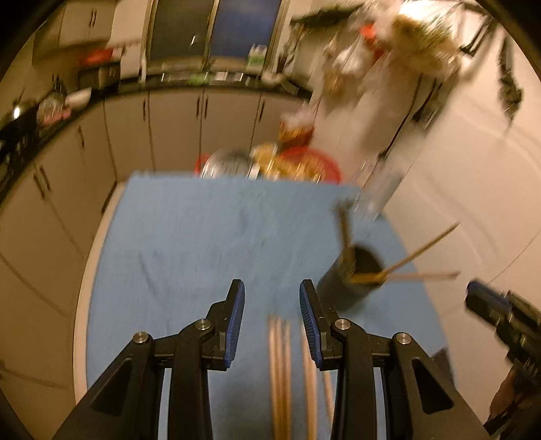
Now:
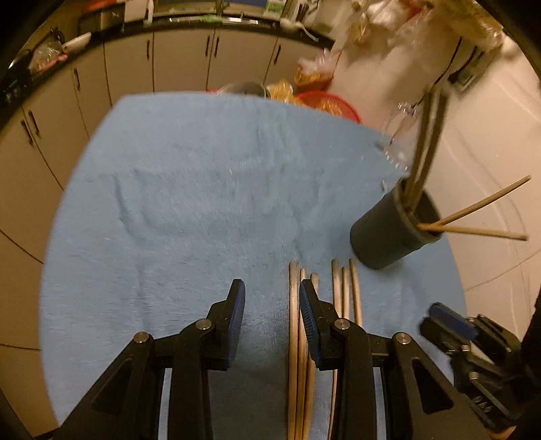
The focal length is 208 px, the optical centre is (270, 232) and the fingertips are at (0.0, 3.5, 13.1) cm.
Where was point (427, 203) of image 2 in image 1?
[370, 259]
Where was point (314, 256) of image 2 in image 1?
[287, 308]
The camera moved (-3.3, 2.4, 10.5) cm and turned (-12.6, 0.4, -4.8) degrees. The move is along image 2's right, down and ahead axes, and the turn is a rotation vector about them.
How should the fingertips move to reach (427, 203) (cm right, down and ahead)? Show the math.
Match in image 1: (370, 259)
Lens distortion: too large to triangulate
Depth by eye ≈ 20.0 cm
Right of the camera ≈ 19.4 cm
Down from the camera ≈ -3.5 cm
From the fingertips = (right, down, depth) - fingertips = (19.4, -3.5, 20.0) - (0.0, 3.5, 13.1) = (19.4, -7.0, 6.9) cm
Between the fingers? no
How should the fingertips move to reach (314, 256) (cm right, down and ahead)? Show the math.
Match in image 1: (287, 308)
Lens distortion: small
Without the rotation = (287, 308) rotated by (12.6, -0.4, 4.8) degrees = (280, 260)
Disparity in x = 280 - 314 = -34 px
Pixels from centre = 280 - 270 = 10 px
Depth = (focal length * move right - pixels from centre * move ahead) / disparity = (208 * (-3.3) - 10 * 10.5) / (-34) = (-686.4 - 105) / (-34) = -791.4 / (-34) = 23.3 cm
Right of the camera ≈ 5.1 cm
Down from the camera ≈ 2.7 cm
From the fingertips = (right, down, depth) - fingertips = (5.1, 2.7, 23.3) - (0.0, 3.5, 13.1) = (5.1, -0.8, 10.2) cm
Between the fingers? no
